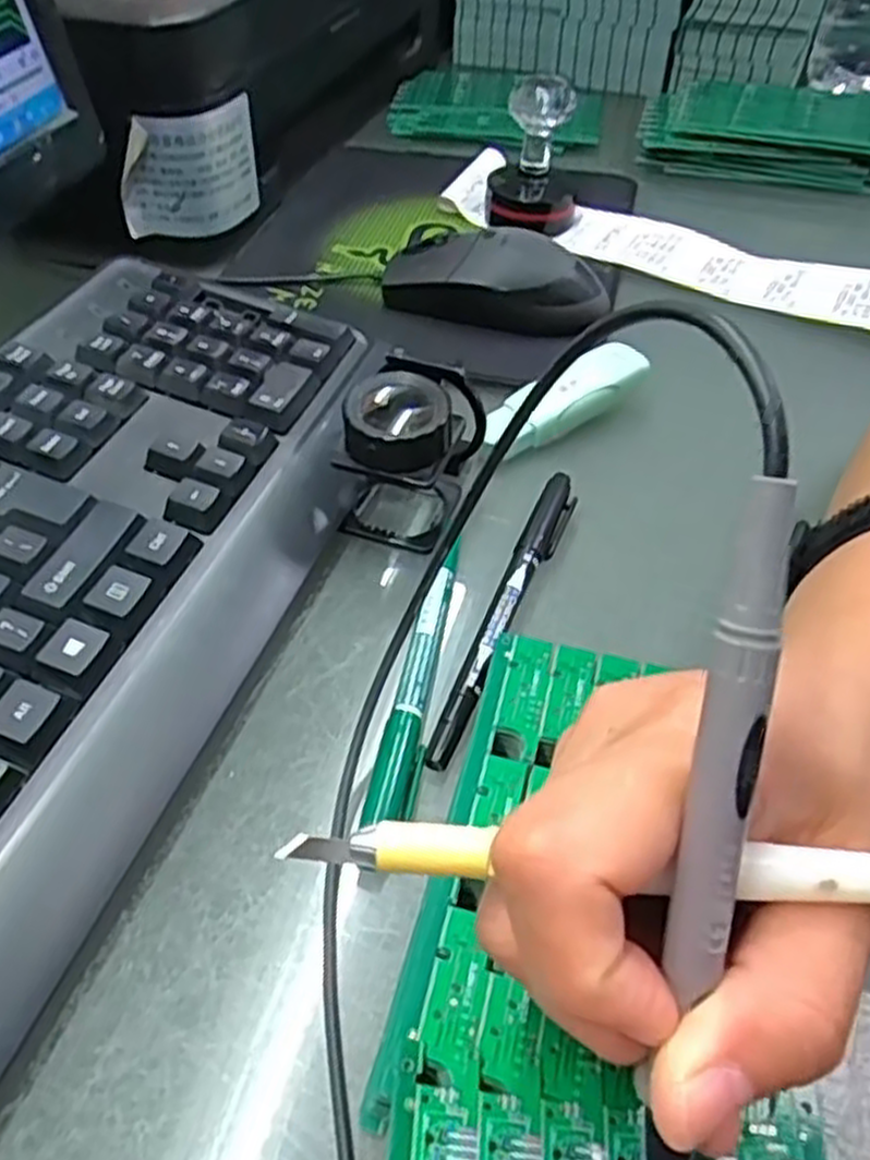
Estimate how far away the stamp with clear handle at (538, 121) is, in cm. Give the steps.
Edges: (535, 74), (533, 231)
True span parallel to the image plane ≈ 8.9 cm
Span in pixels = √((535 − 533)² + (231 − 74)²) = 157 px
Focal length ≈ 860 px
Depth = focal length × true span / span in pixels = 860 × 8.9 / 157 = 48.8 cm
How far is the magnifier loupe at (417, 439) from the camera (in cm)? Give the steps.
Edges: (431, 361), (375, 541)
True span parallel to the image plane ≈ 7.2 cm
Span in pixels = √((431 − 375)² + (541 − 361)²) = 189 px
Depth = focal length × true span / span in pixels = 860 × 7.2 / 189 = 32.8 cm
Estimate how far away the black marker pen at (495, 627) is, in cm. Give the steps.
Edges: (569, 478), (425, 767)
True span parallel to the image plane ≈ 11.4 cm
Span in pixels = √((569 − 425)² + (767 − 478)²) = 323 px
Depth = focal length × true span / span in pixels = 860 × 11.4 / 323 = 30.4 cm
